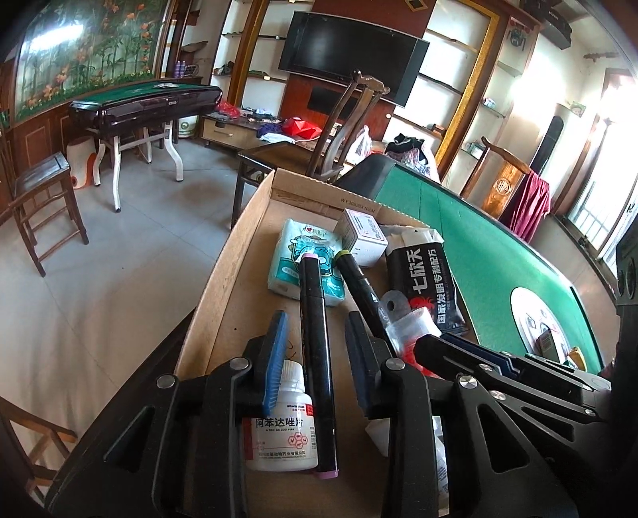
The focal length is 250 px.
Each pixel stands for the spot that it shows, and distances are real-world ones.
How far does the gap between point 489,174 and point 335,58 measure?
1.588 m

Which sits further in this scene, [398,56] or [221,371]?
[398,56]

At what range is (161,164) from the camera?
173.8cm

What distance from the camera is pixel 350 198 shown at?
266 mm

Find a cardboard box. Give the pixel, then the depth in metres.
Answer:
(223,291), 0.153 metres

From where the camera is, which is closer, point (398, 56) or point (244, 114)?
point (398, 56)

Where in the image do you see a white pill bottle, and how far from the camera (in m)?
(281, 434), 0.084 m

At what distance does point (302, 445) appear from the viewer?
0.083 metres

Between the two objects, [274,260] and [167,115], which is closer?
[274,260]

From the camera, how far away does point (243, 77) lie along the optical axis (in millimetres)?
2022

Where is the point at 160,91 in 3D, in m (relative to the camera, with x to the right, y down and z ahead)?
(-0.885, -0.963, 0.938)

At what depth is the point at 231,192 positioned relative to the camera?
1.671 m

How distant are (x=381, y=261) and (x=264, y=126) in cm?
215.8

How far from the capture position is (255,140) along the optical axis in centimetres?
198.9

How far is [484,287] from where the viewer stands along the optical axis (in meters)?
0.308

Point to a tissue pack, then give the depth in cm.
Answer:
[288, 267], 17.5 cm

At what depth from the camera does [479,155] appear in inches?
64.60

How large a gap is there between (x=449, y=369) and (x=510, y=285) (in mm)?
376

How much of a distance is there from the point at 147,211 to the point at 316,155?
1147 mm

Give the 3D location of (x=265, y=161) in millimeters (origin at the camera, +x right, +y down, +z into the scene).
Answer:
(-234, -456, 1056)
